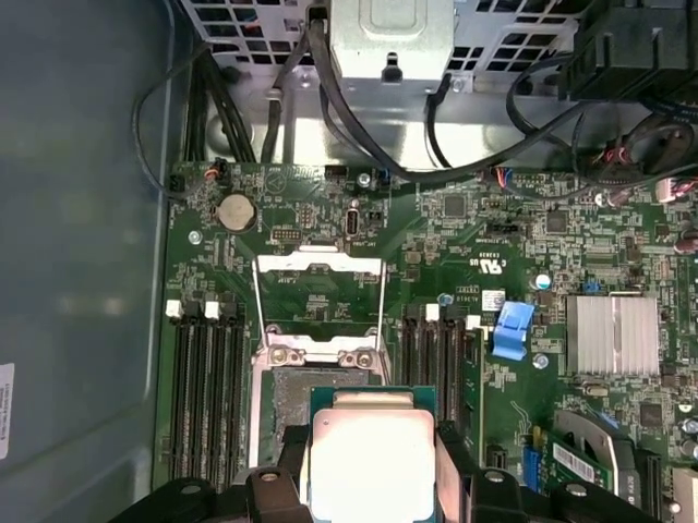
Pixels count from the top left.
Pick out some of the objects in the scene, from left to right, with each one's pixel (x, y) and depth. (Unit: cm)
- black memory slot: [180, 371]; 23.5 cm
- black memory slot: [199, 345]; 23.6 cm
- black cable: [200, 50]; 23.8 cm
- black memory slot: [216, 376]; 23.6 cm
- black cable: [227, 108]; 25.9 cm
- black memory slot: [235, 331]; 23.6 cm
- black cable: [274, 118]; 26.5 cm
- green motherboard: [281, 282]; 24.2 cm
- black cable: [319, 48]; 17.8 cm
- black memory slot: [409, 326]; 23.5 cm
- black cable: [435, 99]; 25.6 cm
- black memory slot: [443, 367]; 23.3 cm
- black memory slot: [457, 361]; 23.3 cm
- blue plastic clip: [515, 318]; 23.4 cm
- black cable: [518, 120]; 23.5 cm
- silver heat sink: [606, 335]; 22.7 cm
- black plastic connector: [625, 50]; 17.3 cm

